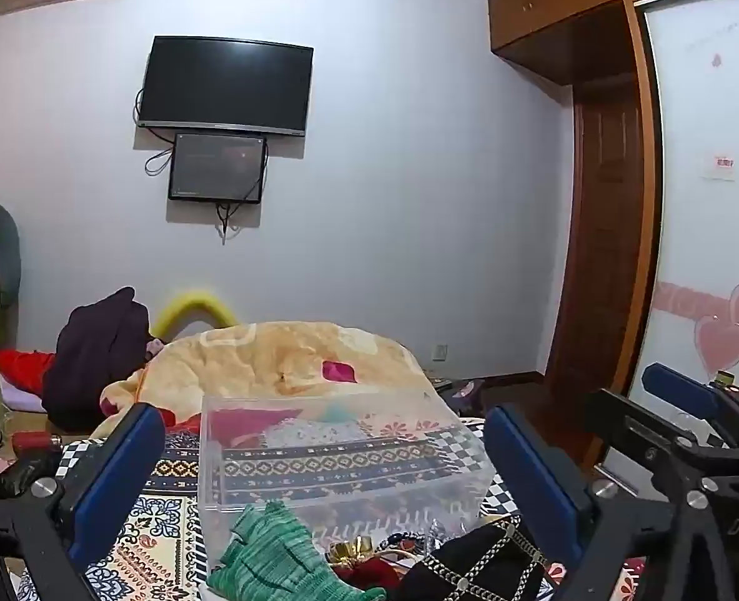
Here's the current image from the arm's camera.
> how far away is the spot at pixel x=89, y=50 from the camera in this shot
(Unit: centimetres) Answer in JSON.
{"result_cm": 110.6}
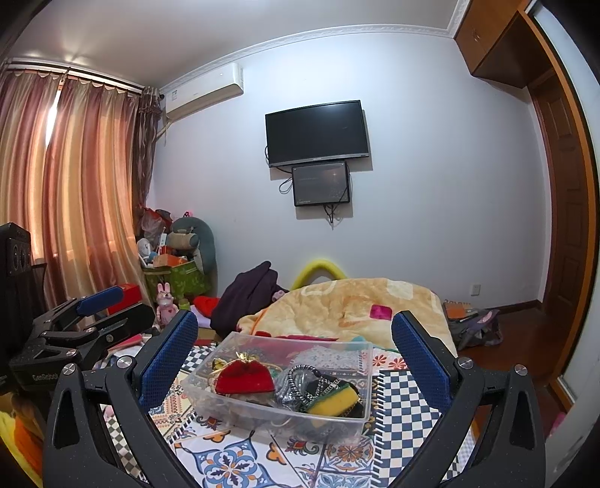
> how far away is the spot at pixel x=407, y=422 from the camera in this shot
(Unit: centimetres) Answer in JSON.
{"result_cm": 22.8}
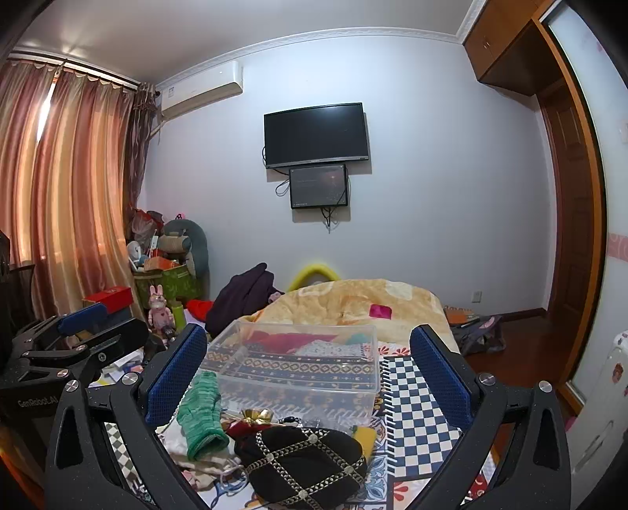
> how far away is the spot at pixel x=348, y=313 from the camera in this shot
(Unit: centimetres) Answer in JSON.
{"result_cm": 86.8}
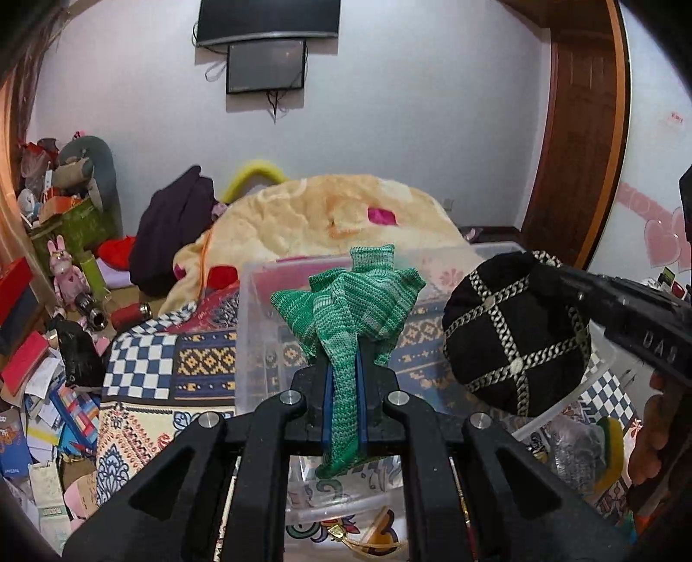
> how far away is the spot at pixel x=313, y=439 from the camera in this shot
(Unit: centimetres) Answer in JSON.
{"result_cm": 6.5}
